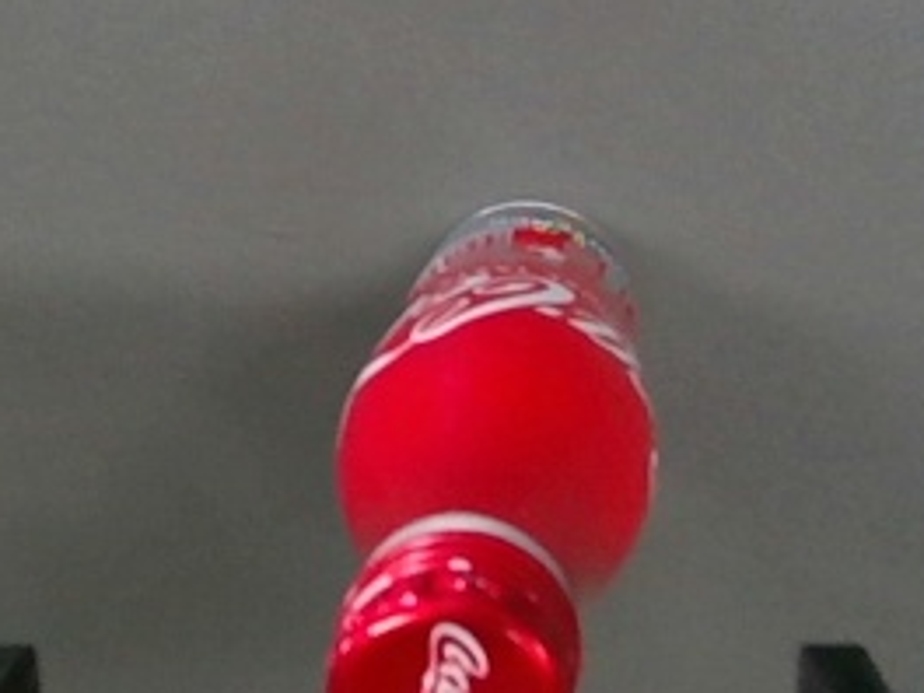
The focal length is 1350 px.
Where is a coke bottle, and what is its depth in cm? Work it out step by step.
Location: (498, 456)
Edges: (346, 504), (643, 514)
Span in the image = sqrt((643 - 346)^2 + (514 - 504)^2) = 297 px
Actual span: about 4.3 cm
Depth = focal length * actual span / span in the image = 1350 * 4.3 / 297 = 19.5 cm
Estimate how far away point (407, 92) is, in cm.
31.6
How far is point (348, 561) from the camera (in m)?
0.335
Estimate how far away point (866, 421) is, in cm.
32.2
